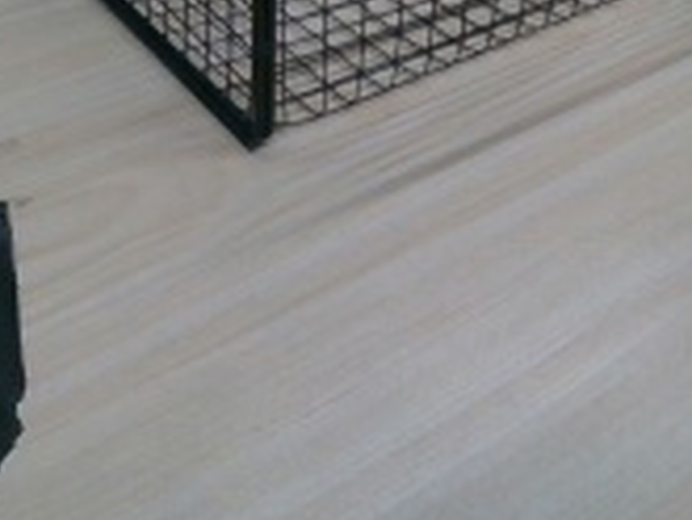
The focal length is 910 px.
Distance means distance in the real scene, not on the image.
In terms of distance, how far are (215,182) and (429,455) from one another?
10.3 centimetres

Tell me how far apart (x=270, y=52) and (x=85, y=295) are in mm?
82

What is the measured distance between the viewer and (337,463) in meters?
0.196

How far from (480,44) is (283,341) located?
0.145m

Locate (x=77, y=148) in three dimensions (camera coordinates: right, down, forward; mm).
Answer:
(-81, -33, 267)

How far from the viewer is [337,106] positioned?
28.3cm

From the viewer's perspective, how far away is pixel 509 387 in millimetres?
211

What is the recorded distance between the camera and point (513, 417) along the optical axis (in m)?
0.206

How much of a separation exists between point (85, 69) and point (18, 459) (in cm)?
14.9

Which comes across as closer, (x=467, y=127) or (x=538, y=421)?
(x=538, y=421)

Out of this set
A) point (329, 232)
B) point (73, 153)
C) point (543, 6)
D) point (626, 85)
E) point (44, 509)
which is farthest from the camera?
point (543, 6)

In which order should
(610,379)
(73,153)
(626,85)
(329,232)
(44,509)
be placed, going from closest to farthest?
(44,509), (610,379), (329,232), (73,153), (626,85)

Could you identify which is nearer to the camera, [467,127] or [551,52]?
[467,127]

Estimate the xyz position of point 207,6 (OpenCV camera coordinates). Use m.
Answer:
(-0.050, -0.091, 0.320)

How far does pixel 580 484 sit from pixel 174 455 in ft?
0.280

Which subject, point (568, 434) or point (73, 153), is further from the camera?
point (73, 153)

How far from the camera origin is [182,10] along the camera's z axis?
0.320 metres

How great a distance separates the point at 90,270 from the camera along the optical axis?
233 millimetres

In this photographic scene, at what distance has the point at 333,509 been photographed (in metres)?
0.189

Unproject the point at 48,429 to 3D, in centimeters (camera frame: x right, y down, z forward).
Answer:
(-6.6, 3.7, 20.0)

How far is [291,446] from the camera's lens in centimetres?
19.9

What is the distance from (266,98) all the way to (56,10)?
0.114 metres

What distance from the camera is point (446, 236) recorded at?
0.244 m
